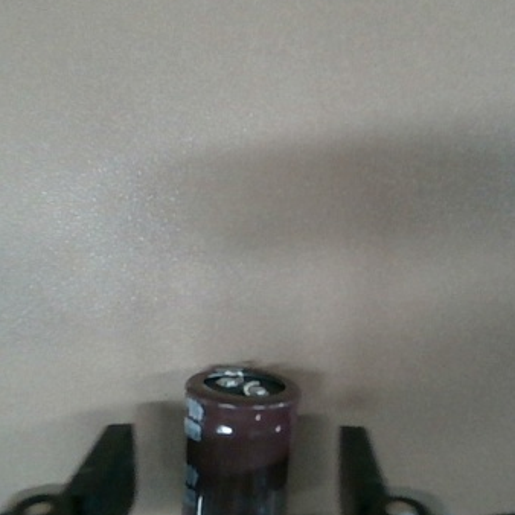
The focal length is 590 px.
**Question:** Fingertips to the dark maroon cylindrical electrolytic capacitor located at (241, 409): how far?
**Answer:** About 3 cm.

